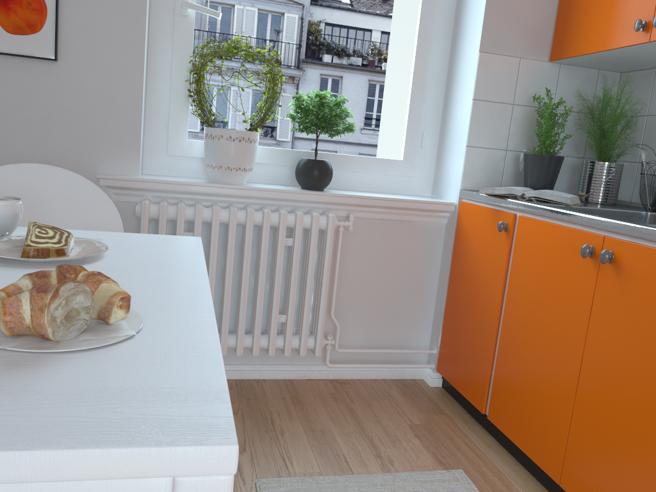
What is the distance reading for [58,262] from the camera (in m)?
0.86

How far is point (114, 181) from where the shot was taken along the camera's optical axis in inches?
81.8

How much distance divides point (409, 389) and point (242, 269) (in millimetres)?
891

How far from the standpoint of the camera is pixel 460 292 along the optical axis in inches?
90.7

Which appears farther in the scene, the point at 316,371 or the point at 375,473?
the point at 316,371

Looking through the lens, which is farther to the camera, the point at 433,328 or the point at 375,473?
the point at 433,328

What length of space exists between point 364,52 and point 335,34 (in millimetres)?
144

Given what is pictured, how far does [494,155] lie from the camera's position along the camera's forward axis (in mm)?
2357

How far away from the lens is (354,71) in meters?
2.42

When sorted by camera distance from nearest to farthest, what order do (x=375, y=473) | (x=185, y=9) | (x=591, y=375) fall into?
(x=591, y=375)
(x=375, y=473)
(x=185, y=9)

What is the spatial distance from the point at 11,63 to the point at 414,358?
198 cm

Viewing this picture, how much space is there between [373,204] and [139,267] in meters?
1.53

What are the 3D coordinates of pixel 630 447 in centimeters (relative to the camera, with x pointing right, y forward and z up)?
(80, 142, -52)

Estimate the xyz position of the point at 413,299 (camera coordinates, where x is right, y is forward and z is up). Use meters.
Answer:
(0.45, 2.49, -0.26)

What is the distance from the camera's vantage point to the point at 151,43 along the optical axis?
7.36 ft

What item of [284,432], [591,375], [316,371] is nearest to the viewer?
[591,375]

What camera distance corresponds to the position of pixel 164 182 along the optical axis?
211cm

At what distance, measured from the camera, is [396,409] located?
222cm

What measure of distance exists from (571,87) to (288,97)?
1183 millimetres

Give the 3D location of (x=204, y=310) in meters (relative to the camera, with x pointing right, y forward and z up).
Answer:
(-0.13, 0.69, -0.09)

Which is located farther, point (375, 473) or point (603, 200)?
point (603, 200)

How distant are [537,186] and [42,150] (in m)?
1.87

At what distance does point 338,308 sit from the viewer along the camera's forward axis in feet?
7.94
